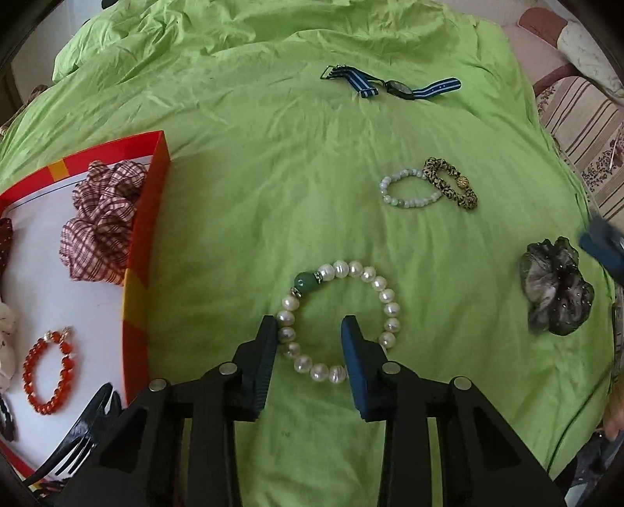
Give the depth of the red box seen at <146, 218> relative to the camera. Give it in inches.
4
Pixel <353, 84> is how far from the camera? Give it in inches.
9
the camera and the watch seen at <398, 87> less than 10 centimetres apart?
No
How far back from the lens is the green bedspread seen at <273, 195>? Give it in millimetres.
148
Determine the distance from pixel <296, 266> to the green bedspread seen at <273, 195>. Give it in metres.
0.05
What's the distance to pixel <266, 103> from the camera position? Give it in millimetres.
190
